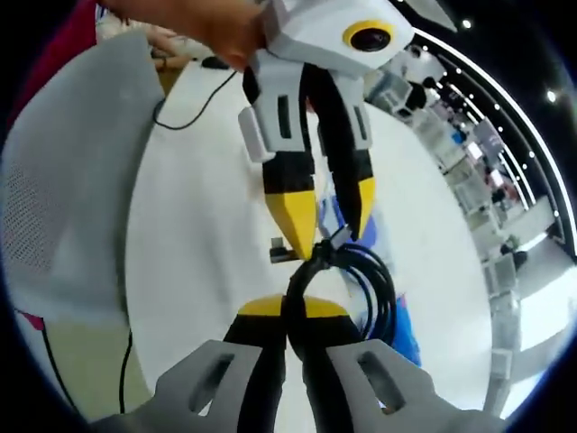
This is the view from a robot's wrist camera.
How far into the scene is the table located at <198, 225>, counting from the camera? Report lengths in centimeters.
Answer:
21 centimeters
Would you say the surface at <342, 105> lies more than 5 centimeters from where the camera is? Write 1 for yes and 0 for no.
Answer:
1
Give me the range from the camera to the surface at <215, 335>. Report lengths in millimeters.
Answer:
158 millimeters
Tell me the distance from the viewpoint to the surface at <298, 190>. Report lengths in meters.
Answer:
0.10 meters
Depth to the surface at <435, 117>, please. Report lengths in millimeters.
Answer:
2258 millimeters
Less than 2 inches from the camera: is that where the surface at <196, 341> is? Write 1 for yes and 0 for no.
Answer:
0
